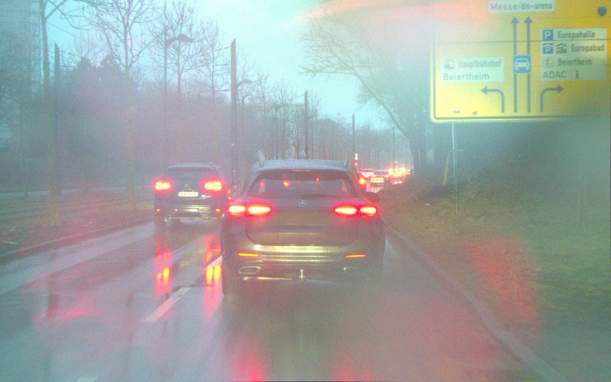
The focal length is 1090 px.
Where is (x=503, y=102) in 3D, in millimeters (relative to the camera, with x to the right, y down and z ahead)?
(3786, -1599, 20671)

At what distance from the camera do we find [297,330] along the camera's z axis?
447 inches

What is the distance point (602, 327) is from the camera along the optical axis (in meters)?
10.2

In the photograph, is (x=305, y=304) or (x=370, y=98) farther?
(x=370, y=98)

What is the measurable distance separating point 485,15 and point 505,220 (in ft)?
21.4

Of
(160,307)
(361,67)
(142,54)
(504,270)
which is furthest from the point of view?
(142,54)

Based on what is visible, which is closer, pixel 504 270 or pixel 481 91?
pixel 504 270

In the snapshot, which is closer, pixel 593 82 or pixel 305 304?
pixel 305 304

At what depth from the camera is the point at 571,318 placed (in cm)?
1064

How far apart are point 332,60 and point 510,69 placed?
337 cm

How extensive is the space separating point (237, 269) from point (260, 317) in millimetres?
567

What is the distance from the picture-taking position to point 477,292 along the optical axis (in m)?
12.6

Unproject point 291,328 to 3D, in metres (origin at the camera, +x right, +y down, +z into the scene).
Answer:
(-0.13, 1.47, 11.39)

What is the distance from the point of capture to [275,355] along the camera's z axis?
11343mm

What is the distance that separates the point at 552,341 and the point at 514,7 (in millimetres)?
11841

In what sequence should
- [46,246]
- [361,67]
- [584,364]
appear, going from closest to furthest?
[584,364] → [46,246] → [361,67]

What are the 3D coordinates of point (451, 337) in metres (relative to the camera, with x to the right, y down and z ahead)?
(1.53, 1.54, 11.26)

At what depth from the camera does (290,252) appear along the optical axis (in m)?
11.5

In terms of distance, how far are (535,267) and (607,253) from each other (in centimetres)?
189

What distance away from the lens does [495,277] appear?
1358 centimetres

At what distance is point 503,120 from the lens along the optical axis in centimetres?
2069

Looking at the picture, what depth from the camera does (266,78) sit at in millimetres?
20935

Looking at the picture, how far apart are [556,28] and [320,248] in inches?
422
